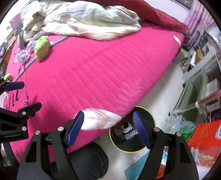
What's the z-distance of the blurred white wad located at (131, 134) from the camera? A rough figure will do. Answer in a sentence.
The blurred white wad located at (131, 134) sits 51 centimetres from the camera.
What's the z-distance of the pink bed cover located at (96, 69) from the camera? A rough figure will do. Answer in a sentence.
The pink bed cover located at (96, 69) sits 20 centimetres from the camera.
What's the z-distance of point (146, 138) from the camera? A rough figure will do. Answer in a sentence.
Point (146, 138) sits 7 centimetres from the camera.
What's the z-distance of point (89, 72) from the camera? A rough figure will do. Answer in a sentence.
Point (89, 72) sits 19 centimetres from the camera.
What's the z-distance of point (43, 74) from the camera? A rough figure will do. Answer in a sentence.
Point (43, 74) sits 19 centimetres from the camera.
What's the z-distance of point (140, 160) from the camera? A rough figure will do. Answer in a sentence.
Point (140, 160) sits 47 centimetres from the camera.
